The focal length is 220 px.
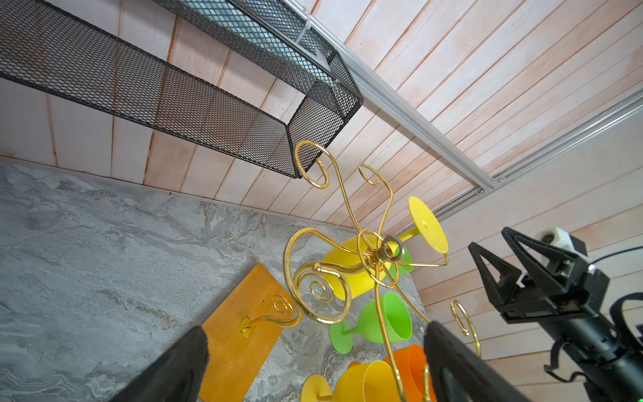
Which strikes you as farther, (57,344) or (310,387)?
(310,387)

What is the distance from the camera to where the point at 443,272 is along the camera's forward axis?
0.823 meters

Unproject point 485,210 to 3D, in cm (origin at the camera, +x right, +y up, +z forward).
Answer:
(57.0, -1.5, 75.6)

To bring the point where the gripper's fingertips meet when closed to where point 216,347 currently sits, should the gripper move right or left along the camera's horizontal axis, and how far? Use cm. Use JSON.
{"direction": "left", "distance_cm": 15.5}

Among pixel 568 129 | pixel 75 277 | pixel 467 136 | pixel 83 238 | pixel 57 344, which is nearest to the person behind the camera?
pixel 57 344

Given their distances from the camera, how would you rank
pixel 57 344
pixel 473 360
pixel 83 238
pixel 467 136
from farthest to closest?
1. pixel 467 136
2. pixel 83 238
3. pixel 57 344
4. pixel 473 360

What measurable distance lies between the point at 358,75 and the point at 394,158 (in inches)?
11.12

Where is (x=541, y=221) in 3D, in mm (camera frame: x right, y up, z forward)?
(655, -42, 652)

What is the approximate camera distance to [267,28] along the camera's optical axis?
0.183 m

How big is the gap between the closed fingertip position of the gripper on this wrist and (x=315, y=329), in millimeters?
447

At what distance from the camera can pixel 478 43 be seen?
1.267 feet

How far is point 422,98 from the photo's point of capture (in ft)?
1.484

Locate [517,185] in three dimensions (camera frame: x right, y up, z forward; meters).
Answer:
(0.632, 0.060, 0.705)

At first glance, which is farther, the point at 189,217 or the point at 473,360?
the point at 189,217

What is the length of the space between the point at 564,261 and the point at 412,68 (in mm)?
339

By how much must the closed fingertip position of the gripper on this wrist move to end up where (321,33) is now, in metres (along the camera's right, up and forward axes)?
(0.007, 0.248, 0.180)

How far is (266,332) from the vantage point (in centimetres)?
40.7

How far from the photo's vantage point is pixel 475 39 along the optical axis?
1.244ft

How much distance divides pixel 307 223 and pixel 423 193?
401 mm

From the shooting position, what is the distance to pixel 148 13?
0.866 feet

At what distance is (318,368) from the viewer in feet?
1.485

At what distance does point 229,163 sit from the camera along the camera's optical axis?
0.460 metres

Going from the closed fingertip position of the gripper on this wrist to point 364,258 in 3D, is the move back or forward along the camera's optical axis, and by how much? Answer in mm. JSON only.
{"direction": "forward", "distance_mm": 112}

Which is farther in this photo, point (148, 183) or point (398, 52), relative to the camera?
point (148, 183)

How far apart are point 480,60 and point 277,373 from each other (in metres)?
0.647

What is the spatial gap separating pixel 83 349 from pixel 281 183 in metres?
0.399

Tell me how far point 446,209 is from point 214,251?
2.577ft
